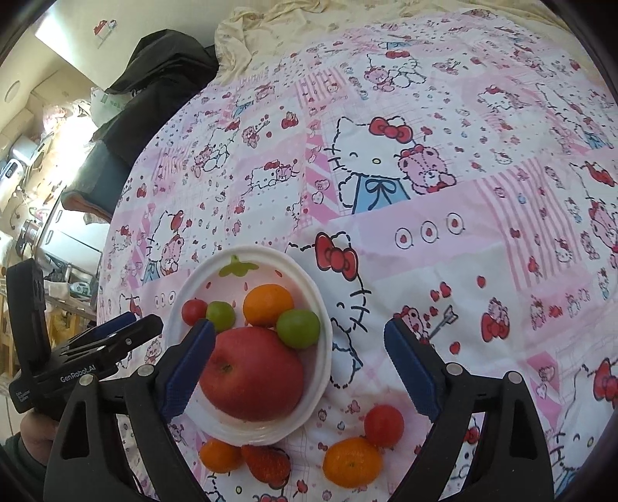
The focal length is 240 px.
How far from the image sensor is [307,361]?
17.8 centimetres

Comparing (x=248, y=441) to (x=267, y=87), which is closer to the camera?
(x=248, y=441)

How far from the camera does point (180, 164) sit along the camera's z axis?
0.397 m

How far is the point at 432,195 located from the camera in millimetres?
172

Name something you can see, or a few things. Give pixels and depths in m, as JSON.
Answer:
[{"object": "Hello Kitty bedspread", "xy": [444, 185], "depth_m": 0.169}]

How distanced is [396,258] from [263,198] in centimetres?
16.5

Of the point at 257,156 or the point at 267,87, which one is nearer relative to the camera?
the point at 257,156

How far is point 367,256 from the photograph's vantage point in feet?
0.599

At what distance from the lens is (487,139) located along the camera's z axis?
0.518 ft

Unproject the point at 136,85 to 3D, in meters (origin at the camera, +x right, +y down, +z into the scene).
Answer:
(-0.731, -0.767, 0.666)

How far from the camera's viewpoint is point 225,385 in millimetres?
141

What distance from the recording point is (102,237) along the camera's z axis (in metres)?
1.920

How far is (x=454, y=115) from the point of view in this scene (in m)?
0.186

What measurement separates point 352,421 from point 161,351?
25.1 cm

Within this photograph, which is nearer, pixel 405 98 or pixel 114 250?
pixel 405 98

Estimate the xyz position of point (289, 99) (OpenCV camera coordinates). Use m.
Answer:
(-0.016, -0.257, 0.330)

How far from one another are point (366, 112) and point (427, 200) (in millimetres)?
147

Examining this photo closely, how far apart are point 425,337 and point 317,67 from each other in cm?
46.3
